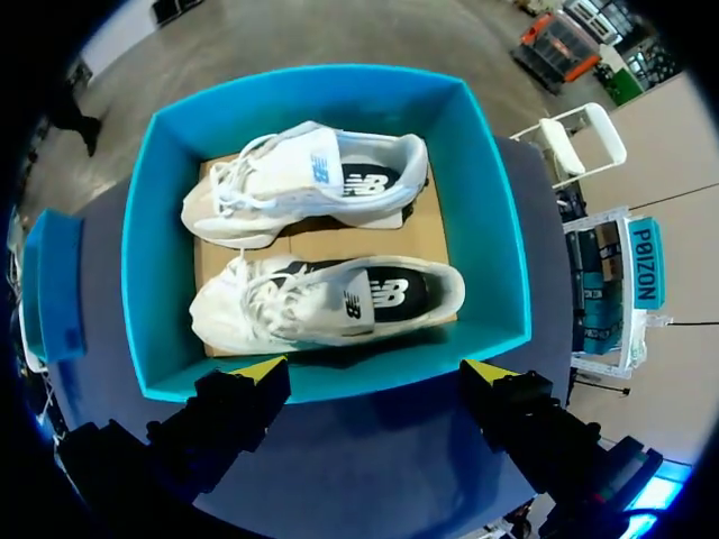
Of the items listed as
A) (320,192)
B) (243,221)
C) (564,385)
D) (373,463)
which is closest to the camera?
(320,192)

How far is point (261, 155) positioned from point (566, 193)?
1.627 m

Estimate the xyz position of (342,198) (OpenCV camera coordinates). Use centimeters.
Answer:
(-2.9, -6.8, 19.8)

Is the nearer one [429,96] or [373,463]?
[429,96]

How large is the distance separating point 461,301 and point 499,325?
0.257ft

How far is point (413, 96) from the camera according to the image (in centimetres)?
22.4

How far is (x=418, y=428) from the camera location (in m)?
0.299

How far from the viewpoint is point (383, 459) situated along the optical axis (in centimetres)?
28.6

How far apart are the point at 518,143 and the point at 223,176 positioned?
0.534m

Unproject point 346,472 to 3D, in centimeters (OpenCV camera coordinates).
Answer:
(-4.5, 30.7, 27.3)

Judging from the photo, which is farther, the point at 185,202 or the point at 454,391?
the point at 454,391

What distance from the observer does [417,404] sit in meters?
0.302

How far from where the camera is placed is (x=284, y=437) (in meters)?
0.263

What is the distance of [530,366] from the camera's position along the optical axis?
346 mm

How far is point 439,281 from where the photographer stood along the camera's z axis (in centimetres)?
22.4

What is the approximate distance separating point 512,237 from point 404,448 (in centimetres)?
33.0

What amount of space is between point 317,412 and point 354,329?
0.583ft

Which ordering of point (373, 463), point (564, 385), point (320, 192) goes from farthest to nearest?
point (564, 385)
point (373, 463)
point (320, 192)

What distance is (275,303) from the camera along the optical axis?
0.187 metres

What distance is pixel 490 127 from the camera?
1292mm

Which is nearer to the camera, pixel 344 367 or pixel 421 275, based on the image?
pixel 344 367

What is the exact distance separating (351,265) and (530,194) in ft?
1.318

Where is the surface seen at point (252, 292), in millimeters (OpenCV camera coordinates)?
(-109, 15, 190)
